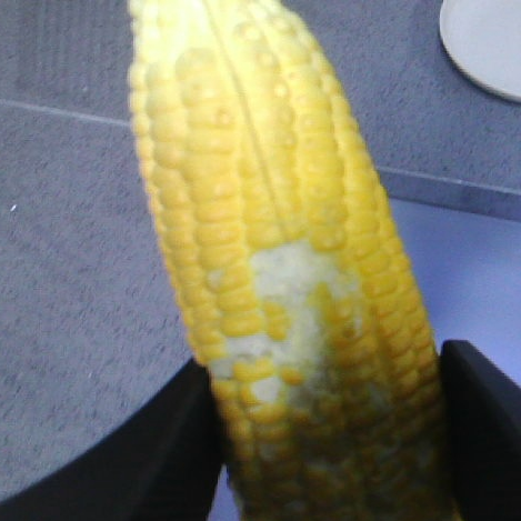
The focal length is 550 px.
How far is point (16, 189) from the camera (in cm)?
51.3
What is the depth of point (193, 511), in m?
0.091
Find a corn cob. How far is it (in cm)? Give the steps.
Location: (298, 299)
Endpoints: (178, 300), (396, 235)
Size in pixels = sqrt((396 - 178)**2 + (300 - 235)**2) = 227 px
Real size ~ 4.2 cm
Distance = focal length * real size / size in pixels = 550 * 4.2 / 227 = 10.2 cm
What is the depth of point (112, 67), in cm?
58.0
